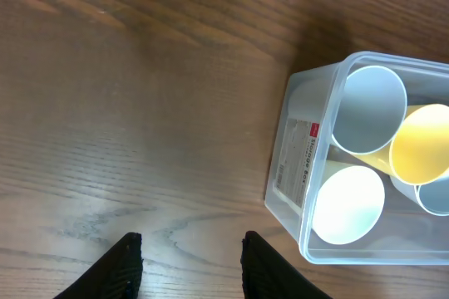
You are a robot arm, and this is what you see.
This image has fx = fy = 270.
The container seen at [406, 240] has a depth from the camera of 390 mm.
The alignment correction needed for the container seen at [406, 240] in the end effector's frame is 321 mm right and 218 mm down.
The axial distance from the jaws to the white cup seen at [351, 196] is 132 mm.
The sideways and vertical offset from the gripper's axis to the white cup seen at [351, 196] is 152 mm right and 74 mm down.
